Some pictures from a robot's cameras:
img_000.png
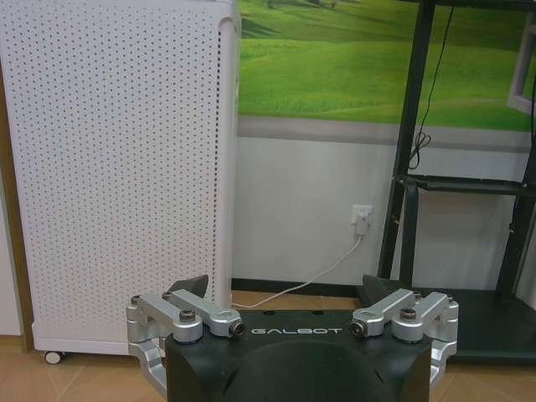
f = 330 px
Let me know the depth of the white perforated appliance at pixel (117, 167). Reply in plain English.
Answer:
I'd say 84.7 cm.
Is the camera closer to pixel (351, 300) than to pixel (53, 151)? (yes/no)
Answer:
no
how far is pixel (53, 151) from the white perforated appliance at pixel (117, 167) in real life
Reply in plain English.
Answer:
They're about 16.9 cm apart.
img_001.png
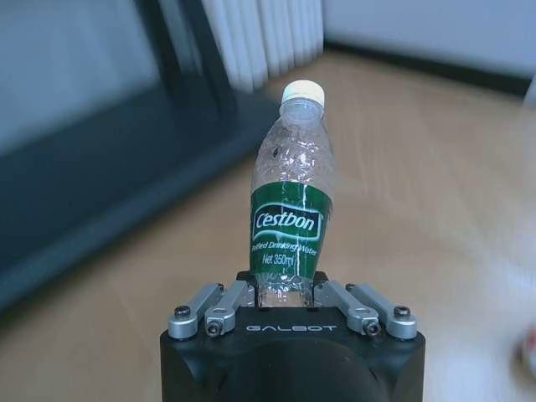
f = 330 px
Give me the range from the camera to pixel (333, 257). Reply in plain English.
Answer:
It's about 41.3 cm away.
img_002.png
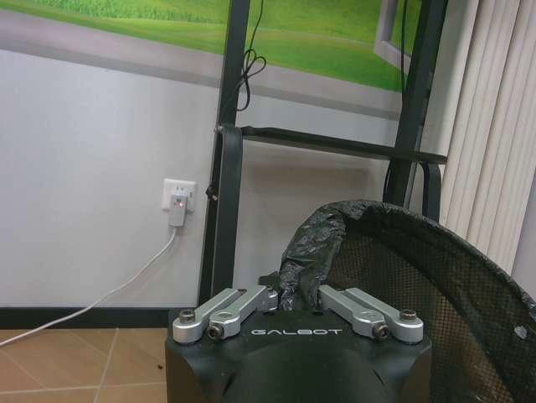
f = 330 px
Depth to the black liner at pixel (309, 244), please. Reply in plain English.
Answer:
The camera is 21.4 cm from the black liner at pixel (309, 244).
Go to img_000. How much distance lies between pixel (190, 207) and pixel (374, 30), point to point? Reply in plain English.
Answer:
Approximately 97.2 cm.
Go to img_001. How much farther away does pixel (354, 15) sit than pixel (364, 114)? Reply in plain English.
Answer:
It's 28.3 cm deeper.
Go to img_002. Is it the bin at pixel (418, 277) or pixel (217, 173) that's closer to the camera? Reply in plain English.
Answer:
Closer: the bin at pixel (418, 277)
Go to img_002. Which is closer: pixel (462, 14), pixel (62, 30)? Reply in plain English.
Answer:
Pixel (62, 30) is the nearer one.
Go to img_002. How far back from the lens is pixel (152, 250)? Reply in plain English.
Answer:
Close to 92.0 cm.
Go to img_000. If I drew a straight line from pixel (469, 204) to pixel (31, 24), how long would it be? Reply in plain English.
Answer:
roughly 160.2 cm
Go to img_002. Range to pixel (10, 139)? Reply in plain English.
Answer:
Estimated at 78.3 cm.
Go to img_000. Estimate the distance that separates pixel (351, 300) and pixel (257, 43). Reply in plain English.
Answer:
The distance is about 115.5 cm.
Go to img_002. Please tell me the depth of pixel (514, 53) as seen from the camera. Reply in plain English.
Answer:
I'd estimate 93.3 cm.
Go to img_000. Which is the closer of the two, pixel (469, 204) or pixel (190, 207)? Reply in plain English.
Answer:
The nearer one is pixel (190, 207).
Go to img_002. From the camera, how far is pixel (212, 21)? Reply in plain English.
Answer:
Roughly 84.8 cm from the viewpoint.
